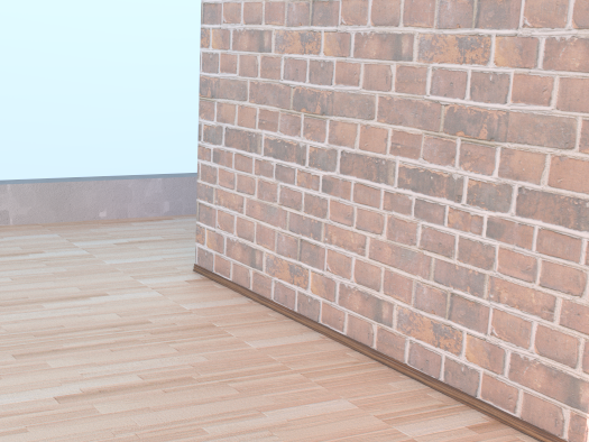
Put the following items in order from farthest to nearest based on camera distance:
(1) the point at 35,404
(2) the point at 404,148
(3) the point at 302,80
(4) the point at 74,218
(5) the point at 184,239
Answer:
1. (4) the point at 74,218
2. (5) the point at 184,239
3. (3) the point at 302,80
4. (2) the point at 404,148
5. (1) the point at 35,404

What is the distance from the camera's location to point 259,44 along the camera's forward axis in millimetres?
2404

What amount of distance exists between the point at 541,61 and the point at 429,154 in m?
0.31

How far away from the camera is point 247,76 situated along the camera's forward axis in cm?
246

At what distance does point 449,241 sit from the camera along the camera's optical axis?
6.09ft

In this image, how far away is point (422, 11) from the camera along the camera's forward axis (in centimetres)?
189

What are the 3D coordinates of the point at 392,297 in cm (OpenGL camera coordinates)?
(20, -16, -201)

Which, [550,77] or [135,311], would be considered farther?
[135,311]

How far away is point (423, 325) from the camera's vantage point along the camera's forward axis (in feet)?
6.33

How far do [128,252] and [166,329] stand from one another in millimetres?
801

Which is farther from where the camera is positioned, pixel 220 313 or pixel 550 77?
pixel 220 313

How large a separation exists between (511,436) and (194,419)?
539mm

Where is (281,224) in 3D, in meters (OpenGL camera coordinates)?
(-0.03, -0.01, -2.36)

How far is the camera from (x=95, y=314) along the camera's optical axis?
230 cm

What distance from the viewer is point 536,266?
167 cm

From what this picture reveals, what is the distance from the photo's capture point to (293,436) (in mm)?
1634

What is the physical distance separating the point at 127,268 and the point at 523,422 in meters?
1.38

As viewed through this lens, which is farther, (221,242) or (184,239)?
(184,239)

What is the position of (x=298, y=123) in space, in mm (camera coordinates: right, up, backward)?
(9, 217, -2275)

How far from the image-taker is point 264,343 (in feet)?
7.00

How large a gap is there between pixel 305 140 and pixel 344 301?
14.8 inches

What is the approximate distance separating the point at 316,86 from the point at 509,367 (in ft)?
2.59

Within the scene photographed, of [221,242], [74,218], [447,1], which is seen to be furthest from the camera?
[74,218]
